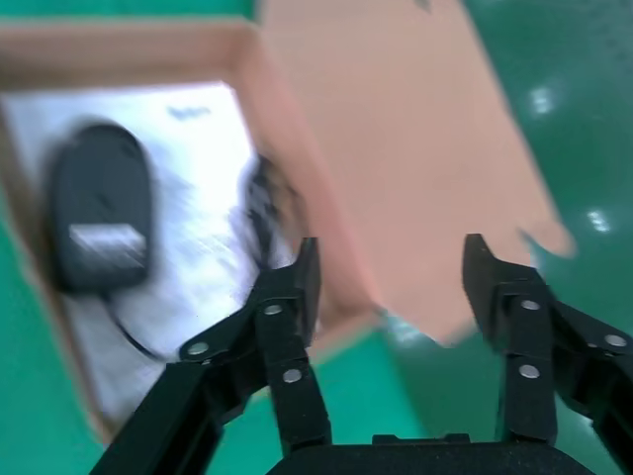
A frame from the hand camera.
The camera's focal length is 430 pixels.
* **the mouse at column 104, row 219 depth value:** 26.9 centimeters
* **the mouse at column 104, row 219 length estimate:** 11.3 centimeters
